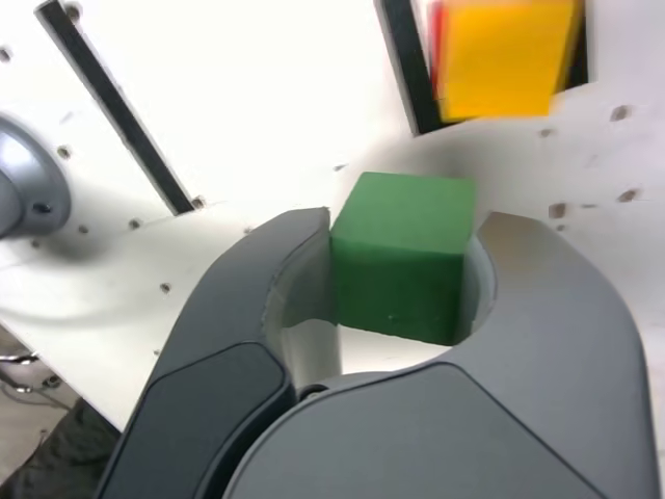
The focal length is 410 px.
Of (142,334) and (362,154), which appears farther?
(142,334)

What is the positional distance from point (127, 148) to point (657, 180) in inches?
13.65

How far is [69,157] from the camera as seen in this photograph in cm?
29.8

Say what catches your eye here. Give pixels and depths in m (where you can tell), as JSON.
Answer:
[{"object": "yellow cube", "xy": [506, 54]}, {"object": "green cube", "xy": [404, 255]}, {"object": "black strip", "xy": [115, 104], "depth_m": 0.268}]

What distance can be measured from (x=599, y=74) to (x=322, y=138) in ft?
0.518

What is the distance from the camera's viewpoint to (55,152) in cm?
29.7

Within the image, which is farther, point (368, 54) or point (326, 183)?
point (326, 183)

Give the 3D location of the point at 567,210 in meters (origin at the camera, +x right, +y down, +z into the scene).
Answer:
(0.156, -0.026, 0.264)

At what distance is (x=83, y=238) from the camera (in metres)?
0.344

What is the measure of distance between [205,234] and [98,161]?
0.304 feet

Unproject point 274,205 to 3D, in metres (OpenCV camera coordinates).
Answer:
(-0.040, -0.033, 0.296)

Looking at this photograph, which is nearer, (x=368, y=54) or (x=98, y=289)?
(x=368, y=54)

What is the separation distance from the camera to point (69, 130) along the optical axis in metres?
0.285

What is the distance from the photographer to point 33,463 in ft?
2.791

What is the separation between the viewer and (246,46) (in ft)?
0.770

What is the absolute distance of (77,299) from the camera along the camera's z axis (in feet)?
1.292

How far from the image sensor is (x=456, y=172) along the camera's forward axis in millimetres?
261

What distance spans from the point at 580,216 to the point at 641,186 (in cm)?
3.7
